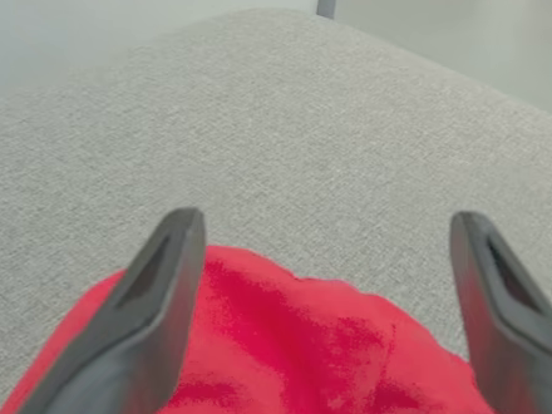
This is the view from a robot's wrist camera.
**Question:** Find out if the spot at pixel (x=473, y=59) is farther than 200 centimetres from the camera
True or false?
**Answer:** false

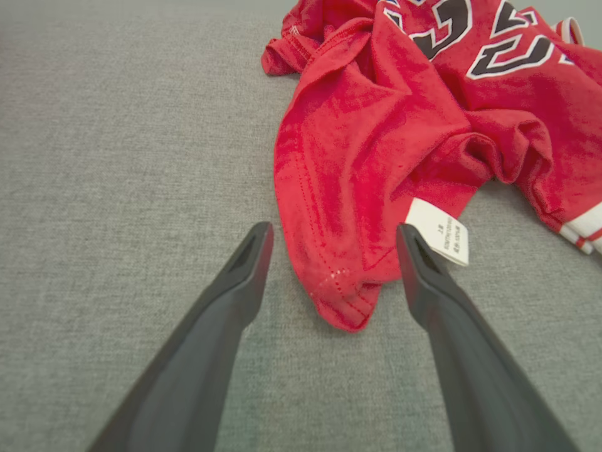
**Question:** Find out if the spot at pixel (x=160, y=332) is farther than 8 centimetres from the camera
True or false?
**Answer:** true

